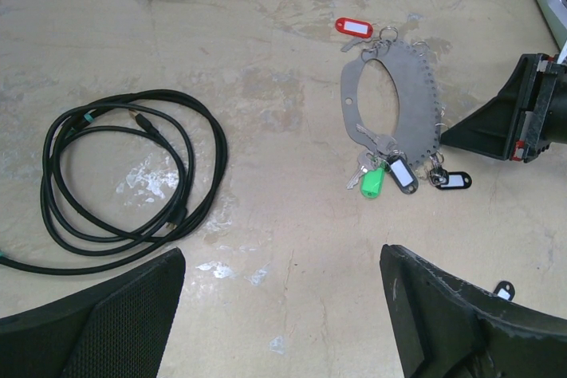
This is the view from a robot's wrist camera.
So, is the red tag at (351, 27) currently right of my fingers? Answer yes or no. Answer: Yes.
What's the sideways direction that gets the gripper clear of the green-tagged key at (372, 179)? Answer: left
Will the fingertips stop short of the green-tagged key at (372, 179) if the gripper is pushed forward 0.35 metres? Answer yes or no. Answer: No.
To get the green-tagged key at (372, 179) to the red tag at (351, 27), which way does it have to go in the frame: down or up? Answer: up
